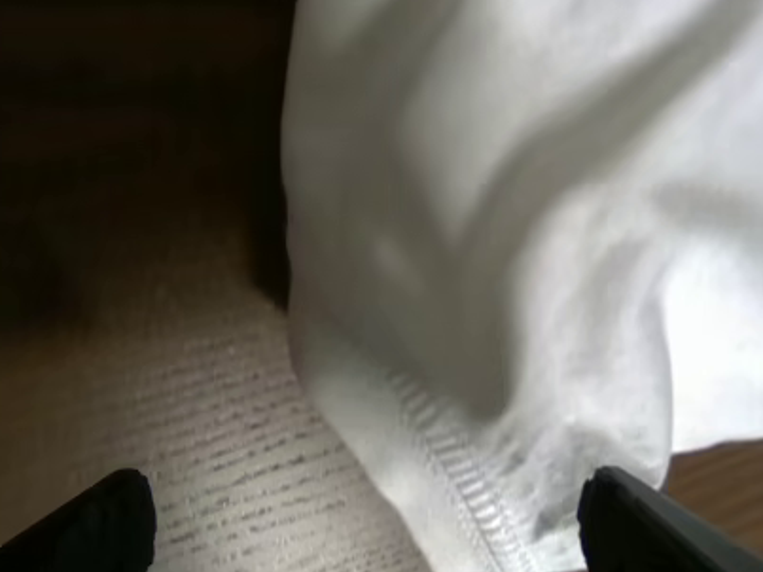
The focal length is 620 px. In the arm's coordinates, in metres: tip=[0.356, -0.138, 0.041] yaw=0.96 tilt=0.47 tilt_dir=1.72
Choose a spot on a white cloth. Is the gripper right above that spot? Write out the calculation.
White cloth: at (627, 139)
Spot straight below the gripper: (289, 398)
Offset right in the picture ≈ 0.056 m
Offset up in the picture ≈ 0.058 m
Picture right, in the arm's axes = (cos(yaw), sin(yaw)) = (cos(0.96), sin(0.96)) = (0.574, 0.819)
Picture up, in the arm's axes = (-sin(yaw), cos(yaw)) = (-0.819, 0.574)
Move = offset right × picture right + offset up × picture up = 0.056 × (0.574, 0.819) + 0.058 × (-0.819, 0.574) = (-0.015, 0.079) m
New position = tip + move = (0.356, -0.138) + (-0.015, 0.079) = (0.341, -0.059) m
Distance to move = √((-0.015)² + 0.079²) = 0.080 m
Lined up (within 0.02 m)? 0.080 ≥ 0.02, so no
